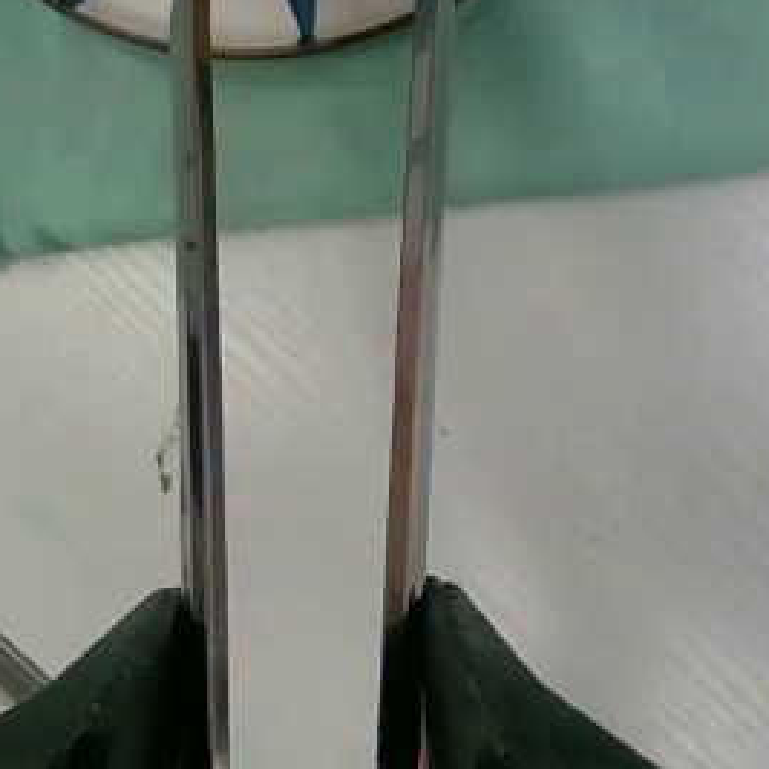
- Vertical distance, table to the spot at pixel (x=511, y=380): 0.000 m.
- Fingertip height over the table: 0.136 m.
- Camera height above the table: 0.274 m.
